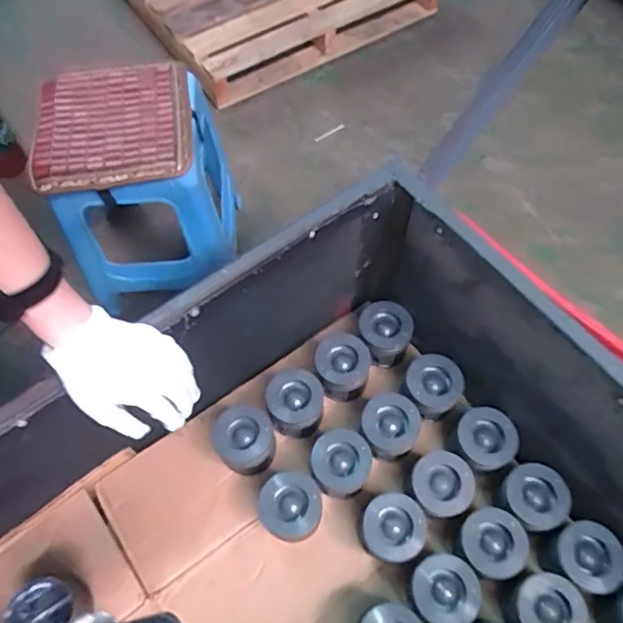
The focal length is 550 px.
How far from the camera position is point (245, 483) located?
2.704ft

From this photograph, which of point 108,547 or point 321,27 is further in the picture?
point 321,27

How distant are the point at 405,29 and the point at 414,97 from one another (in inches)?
8.48

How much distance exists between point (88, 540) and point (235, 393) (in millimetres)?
295

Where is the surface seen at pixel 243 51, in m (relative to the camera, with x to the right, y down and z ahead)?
(-0.180, -0.687, 1.464)

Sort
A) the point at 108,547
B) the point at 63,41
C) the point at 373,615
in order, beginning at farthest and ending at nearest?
the point at 63,41 → the point at 108,547 → the point at 373,615

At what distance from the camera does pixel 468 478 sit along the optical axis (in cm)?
76.4

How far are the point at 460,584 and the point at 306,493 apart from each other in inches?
8.86

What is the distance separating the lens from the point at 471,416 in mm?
814

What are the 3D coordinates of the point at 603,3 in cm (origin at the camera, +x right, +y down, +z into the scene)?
(82.4, -87.0, 156.3)

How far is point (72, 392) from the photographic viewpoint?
55.7 centimetres

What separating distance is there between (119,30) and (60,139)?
3.145 feet

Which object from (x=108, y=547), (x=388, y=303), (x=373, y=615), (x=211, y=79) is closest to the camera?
(x=373, y=615)

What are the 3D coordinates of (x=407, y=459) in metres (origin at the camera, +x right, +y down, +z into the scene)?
(0.149, 0.229, 0.857)

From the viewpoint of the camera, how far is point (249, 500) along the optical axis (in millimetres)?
814

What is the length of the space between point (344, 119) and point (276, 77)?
307 millimetres

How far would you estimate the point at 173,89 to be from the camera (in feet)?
3.356

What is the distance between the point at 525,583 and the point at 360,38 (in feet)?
5.014

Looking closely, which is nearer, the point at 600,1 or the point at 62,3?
the point at 600,1

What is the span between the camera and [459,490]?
0.761 m

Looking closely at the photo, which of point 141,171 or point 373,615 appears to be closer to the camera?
point 373,615

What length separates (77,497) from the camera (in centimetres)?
80.9

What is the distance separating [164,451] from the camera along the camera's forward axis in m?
0.849
